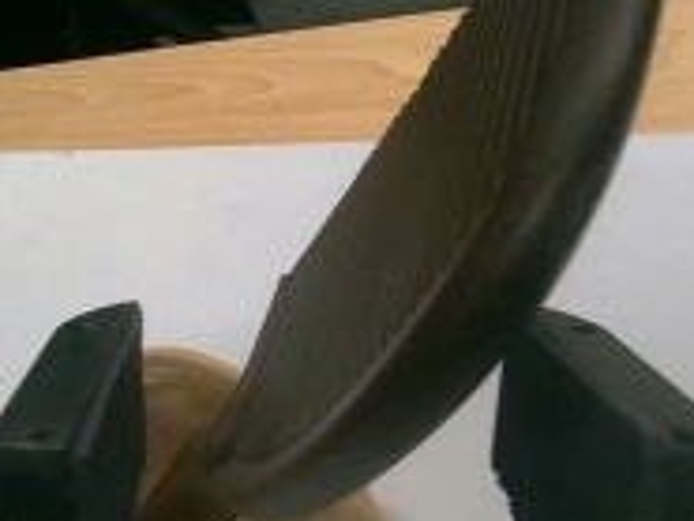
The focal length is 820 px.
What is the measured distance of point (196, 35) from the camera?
1.44 meters

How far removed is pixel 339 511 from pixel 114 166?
25.9 centimetres

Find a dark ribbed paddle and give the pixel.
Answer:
[470, 200]

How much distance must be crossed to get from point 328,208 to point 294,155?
3.8 centimetres

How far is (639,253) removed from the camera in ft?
0.81

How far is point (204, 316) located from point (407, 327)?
24.2cm

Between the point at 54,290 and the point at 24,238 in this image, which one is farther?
the point at 24,238

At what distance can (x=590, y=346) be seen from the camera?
0.09 meters

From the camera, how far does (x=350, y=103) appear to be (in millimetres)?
380

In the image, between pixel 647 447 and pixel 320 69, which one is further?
pixel 320 69

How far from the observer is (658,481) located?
7.4cm

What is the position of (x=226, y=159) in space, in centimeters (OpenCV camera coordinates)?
(-5.3, -4.4, 35.5)

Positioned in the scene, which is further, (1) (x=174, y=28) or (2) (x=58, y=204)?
(1) (x=174, y=28)

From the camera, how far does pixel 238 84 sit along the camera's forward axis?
16.87 inches

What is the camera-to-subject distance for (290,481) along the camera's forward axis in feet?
0.28

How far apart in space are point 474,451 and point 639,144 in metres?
0.11

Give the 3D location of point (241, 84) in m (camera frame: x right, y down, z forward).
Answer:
(-0.055, -0.091, 0.426)

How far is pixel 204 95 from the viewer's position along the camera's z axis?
43.4 cm
